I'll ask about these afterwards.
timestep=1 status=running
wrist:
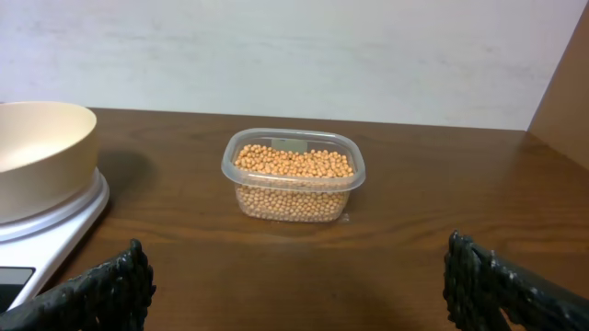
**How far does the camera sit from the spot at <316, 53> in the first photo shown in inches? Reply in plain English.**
21.7 in or so.

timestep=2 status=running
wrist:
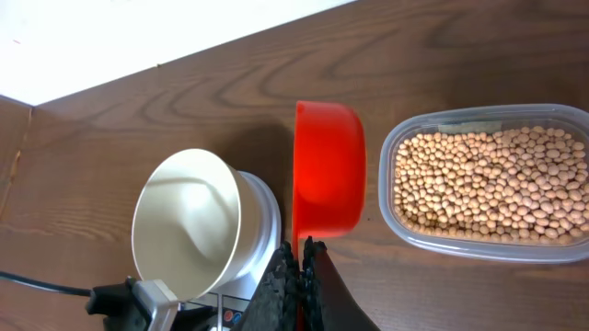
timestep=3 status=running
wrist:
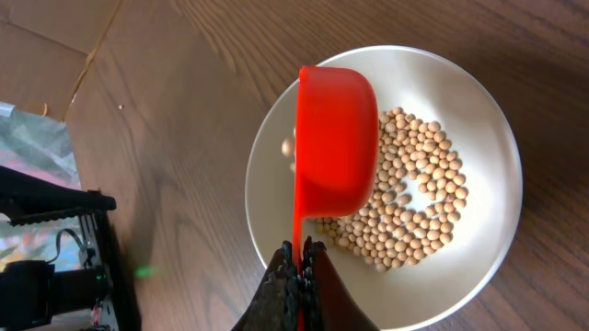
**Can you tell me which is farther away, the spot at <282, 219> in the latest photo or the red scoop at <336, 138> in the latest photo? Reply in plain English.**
It would be the spot at <282, 219> in the latest photo.

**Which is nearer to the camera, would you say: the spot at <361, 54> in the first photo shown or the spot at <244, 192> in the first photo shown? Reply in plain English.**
It looks like the spot at <244, 192> in the first photo shown is nearer.

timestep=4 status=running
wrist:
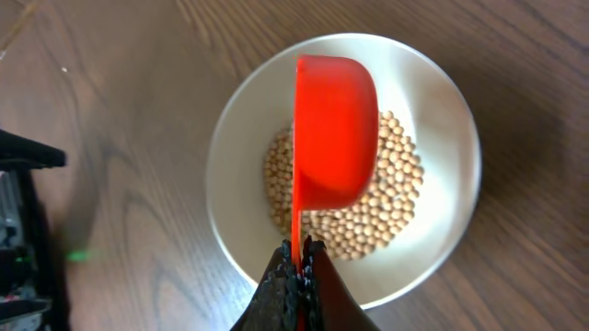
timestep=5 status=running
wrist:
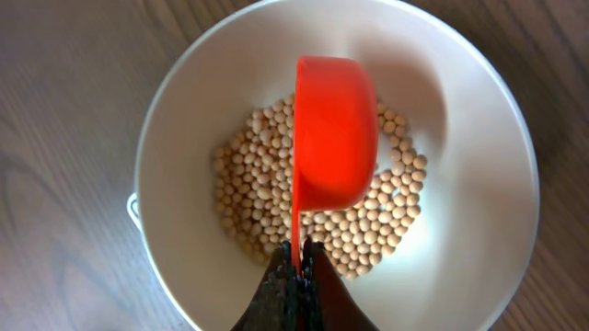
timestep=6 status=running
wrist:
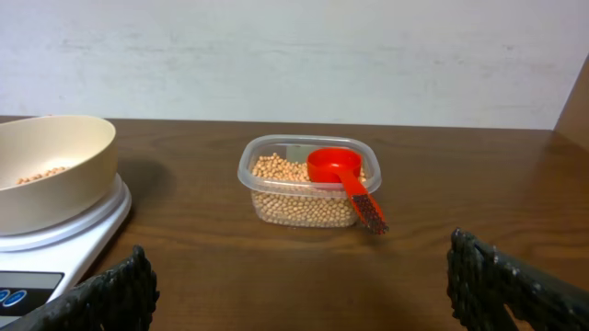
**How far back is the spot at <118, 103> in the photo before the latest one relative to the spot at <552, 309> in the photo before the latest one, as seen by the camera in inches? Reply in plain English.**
by 2.6 in

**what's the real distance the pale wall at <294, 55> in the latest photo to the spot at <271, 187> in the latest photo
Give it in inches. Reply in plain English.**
Roughly 13.2 in.

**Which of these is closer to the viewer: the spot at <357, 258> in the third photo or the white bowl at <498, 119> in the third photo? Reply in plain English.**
The white bowl at <498, 119> in the third photo is closest.

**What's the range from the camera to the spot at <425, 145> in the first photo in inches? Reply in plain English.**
Its depth is about 21.4 in.

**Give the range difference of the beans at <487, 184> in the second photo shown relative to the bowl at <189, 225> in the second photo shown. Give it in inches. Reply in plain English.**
Close to -6.2 in.

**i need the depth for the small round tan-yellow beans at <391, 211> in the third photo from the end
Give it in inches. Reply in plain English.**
I'd say 8.3 in.

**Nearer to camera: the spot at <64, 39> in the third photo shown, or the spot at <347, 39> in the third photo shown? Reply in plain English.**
It looks like the spot at <347, 39> in the third photo shown is nearer.

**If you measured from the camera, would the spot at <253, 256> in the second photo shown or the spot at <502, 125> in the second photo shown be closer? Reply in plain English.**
The spot at <502, 125> in the second photo shown, it seems.

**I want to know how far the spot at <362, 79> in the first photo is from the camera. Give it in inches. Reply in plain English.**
The depth is 22.8 in.

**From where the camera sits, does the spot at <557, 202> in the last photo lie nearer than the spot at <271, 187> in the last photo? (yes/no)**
No.

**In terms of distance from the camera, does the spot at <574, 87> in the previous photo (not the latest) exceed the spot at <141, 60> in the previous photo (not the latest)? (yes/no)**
No.

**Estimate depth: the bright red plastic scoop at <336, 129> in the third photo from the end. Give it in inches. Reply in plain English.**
Estimated at 3.9 in.

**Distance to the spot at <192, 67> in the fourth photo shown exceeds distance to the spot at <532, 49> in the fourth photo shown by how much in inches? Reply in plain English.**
The spot at <192, 67> in the fourth photo shown is 6.4 in farther back.

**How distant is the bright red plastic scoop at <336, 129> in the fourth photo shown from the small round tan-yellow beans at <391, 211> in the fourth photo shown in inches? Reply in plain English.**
My estimate is 5.3 in.

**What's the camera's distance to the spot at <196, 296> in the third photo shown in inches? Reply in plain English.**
Approximately 15.4 in.

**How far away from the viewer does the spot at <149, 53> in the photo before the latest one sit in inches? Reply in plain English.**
Close to 10.0 in.

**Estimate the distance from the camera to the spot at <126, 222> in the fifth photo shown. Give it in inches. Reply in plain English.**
Around 10.7 in.

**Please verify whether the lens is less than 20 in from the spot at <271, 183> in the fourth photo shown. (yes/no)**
Yes.

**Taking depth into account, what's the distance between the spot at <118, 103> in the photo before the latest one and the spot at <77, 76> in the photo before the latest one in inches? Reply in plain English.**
Approximately 2.0 in.

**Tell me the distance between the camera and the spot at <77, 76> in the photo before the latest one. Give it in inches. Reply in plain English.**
The spot at <77, 76> in the photo before the latest one sits about 10.7 in away.

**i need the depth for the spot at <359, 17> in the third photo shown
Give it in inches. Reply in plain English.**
Estimated at 12.3 in.

